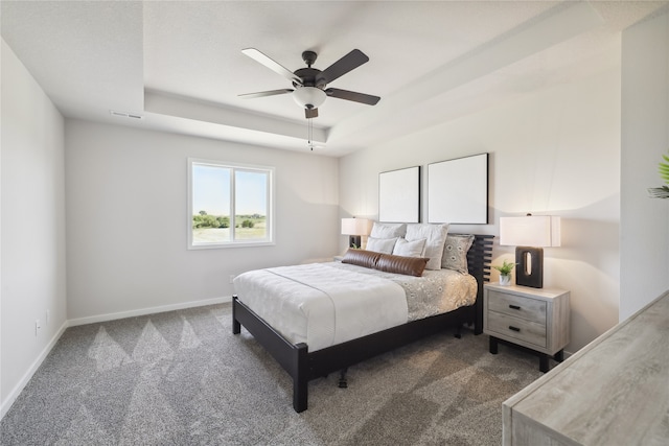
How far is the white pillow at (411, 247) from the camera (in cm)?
342.7
